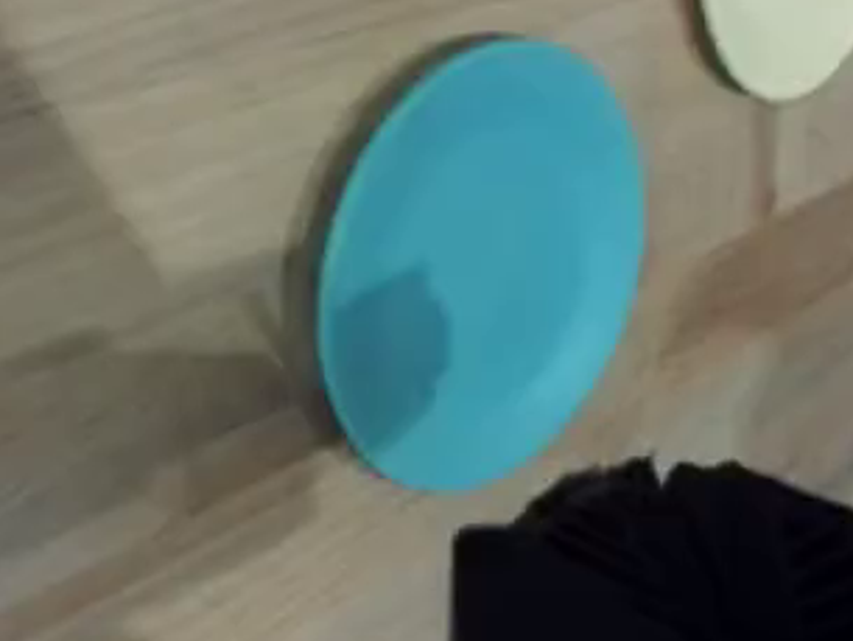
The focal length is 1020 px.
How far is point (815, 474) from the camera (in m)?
0.457
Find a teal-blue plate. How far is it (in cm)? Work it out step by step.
Pixel: (482, 236)
Edges: (406, 485), (553, 44)
Size in pixels = √((553 − 406)² + (485 − 44)²) = 465 px
Physical size ≈ 11.3 cm
Distance from the camera = focal length × physical size / size in pixels = 1020 × 11.3 / 465 = 24.8 cm
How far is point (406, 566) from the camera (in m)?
0.282
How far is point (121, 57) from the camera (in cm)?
18.2
